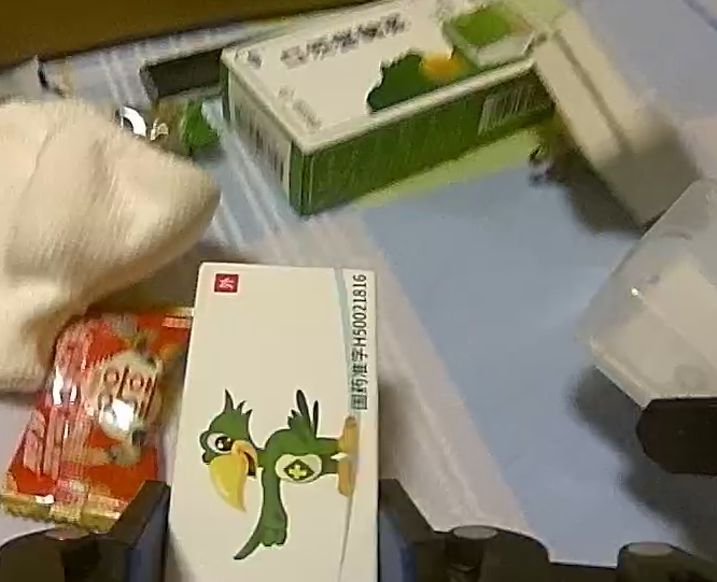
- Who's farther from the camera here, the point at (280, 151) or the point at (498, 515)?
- the point at (280, 151)
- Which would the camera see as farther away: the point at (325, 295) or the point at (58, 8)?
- the point at (58, 8)
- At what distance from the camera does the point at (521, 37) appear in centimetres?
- 27.8 cm
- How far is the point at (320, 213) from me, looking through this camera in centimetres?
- 25.9 cm
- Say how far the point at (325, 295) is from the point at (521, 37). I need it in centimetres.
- 15.9 cm
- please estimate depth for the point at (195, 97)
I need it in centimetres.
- 28.3 cm
